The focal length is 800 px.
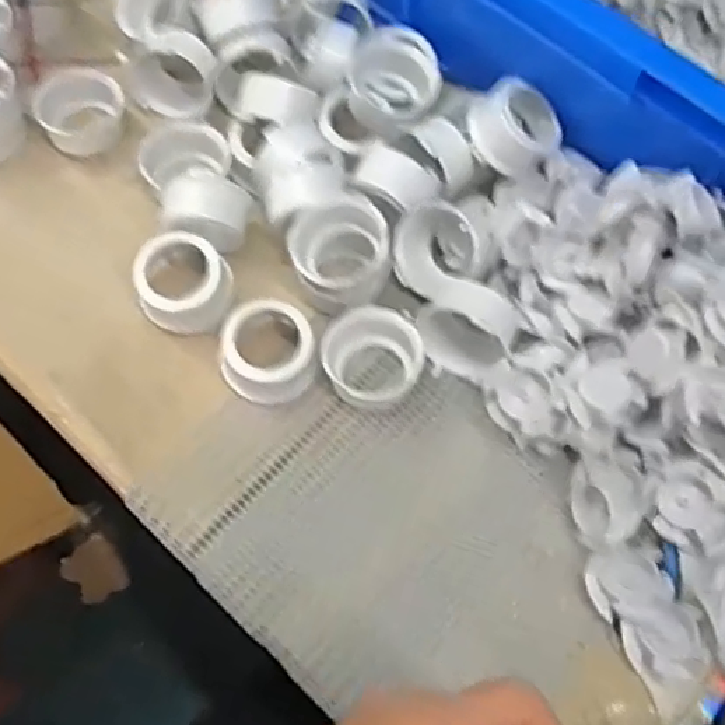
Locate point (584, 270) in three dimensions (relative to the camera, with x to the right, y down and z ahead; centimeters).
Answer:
(12.0, -4.9, 43.3)

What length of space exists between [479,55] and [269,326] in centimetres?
22.4

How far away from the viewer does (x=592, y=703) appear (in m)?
0.388

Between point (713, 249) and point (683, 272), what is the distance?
0.082ft

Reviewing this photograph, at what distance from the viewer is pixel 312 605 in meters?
0.395

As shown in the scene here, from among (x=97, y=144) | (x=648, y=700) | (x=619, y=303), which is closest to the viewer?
(x=648, y=700)

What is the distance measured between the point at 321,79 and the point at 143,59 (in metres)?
0.113

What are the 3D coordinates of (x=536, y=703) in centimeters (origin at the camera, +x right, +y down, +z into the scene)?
(6.0, 11.8, 28.0)

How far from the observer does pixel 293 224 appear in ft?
1.464

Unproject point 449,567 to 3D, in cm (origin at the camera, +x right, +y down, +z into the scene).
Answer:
(4.5, 10.6, 41.5)

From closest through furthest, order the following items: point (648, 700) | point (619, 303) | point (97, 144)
point (648, 700), point (619, 303), point (97, 144)

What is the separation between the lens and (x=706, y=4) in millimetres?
533

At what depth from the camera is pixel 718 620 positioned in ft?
1.245

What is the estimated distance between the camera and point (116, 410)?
436mm

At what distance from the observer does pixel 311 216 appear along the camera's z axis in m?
0.444

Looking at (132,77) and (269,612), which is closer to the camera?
(269,612)

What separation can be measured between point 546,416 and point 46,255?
30.3 cm

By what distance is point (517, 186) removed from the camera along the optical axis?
19.09 inches

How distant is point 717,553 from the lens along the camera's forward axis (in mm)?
409

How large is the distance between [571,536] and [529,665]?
67mm

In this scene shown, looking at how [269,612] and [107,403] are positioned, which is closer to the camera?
[269,612]

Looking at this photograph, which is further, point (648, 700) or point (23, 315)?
point (23, 315)

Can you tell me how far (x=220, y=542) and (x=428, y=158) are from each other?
0.243 meters
